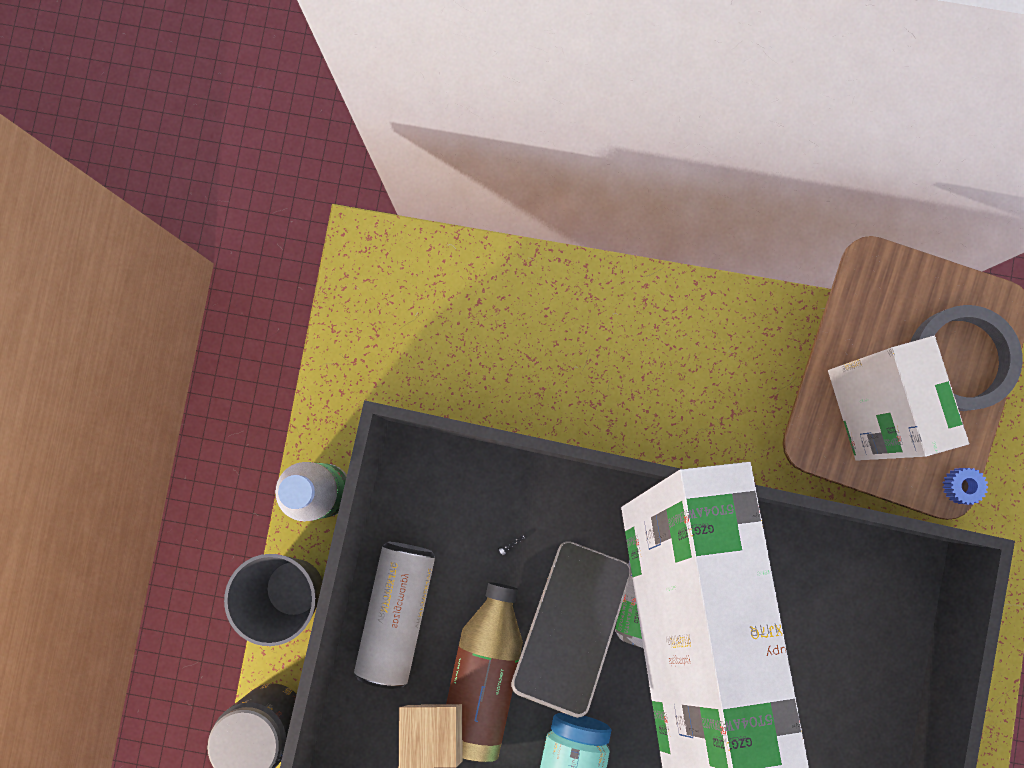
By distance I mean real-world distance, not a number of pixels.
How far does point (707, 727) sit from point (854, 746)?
12.89 inches

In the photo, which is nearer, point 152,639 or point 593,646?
point 593,646

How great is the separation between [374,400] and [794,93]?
50.0 cm

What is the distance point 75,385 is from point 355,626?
50.0 centimetres

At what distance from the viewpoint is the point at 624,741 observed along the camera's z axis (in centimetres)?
104.0

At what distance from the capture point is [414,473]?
106.6 cm

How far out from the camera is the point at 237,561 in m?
1.667

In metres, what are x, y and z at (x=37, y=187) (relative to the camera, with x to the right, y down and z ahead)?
(-0.501, -0.207, 1.104)

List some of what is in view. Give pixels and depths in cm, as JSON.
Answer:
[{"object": "gear", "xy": [973, 485], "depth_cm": 98.0}, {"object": "block", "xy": [430, 736], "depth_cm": 93.5}]

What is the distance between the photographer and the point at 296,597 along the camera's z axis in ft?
3.460

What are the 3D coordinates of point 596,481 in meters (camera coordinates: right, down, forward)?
(0.086, 0.099, 1.064)

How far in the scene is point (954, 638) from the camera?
0.995 meters

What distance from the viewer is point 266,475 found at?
5.509 feet

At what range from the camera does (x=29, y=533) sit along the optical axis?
48.18 inches

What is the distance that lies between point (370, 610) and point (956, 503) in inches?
22.37

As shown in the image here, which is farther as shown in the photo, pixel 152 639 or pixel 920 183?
pixel 152 639

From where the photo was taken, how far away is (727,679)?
761 millimetres
